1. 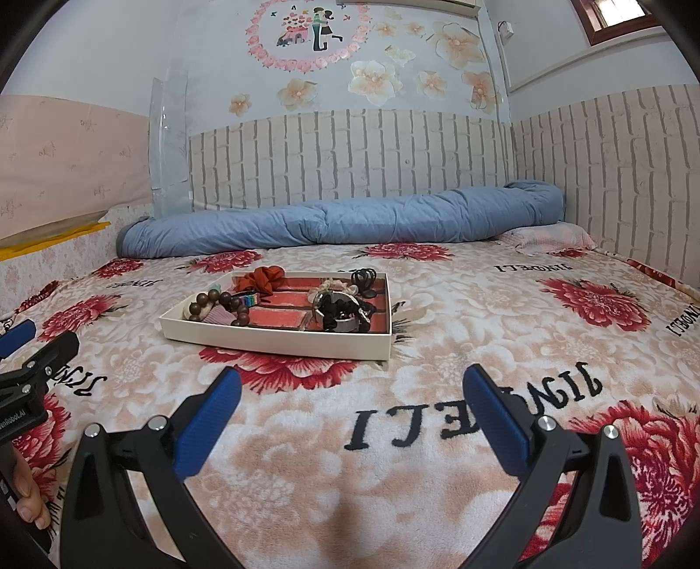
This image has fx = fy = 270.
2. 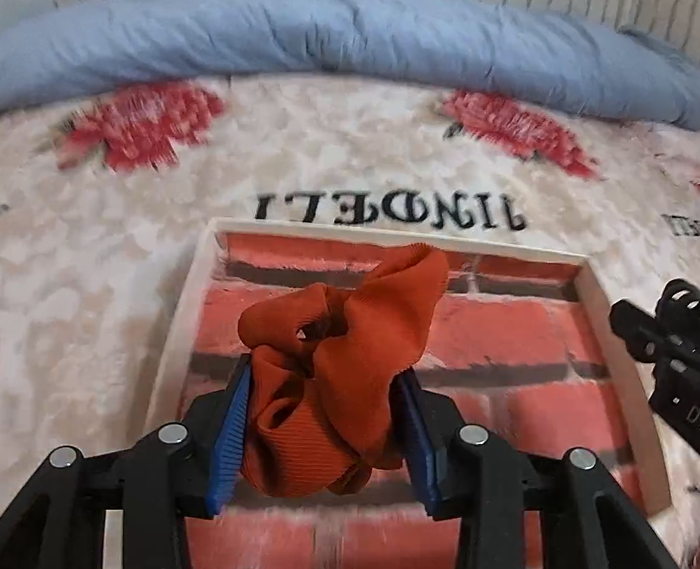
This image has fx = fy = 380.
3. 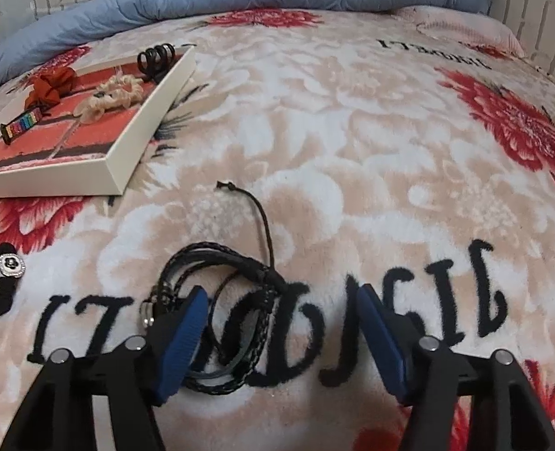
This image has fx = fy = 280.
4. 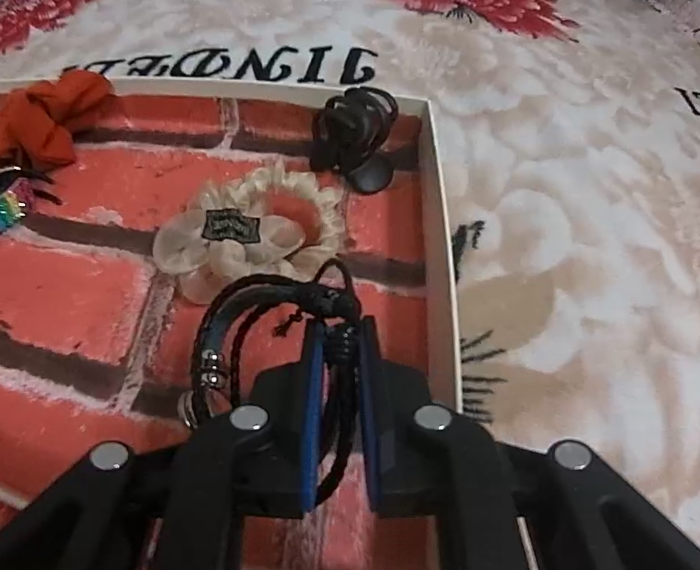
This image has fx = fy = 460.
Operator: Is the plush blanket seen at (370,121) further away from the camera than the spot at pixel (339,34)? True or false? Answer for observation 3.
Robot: False
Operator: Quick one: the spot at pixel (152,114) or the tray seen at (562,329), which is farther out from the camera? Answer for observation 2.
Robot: spot at pixel (152,114)
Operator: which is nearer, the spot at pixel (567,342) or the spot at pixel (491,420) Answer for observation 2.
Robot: spot at pixel (491,420)
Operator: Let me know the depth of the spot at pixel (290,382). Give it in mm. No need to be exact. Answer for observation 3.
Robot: 106
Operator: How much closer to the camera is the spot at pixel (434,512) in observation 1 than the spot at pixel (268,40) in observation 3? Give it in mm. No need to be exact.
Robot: 234
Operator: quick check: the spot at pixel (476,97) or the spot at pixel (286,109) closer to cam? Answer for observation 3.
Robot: spot at pixel (286,109)
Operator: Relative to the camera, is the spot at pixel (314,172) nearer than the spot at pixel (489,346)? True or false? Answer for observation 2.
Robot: False
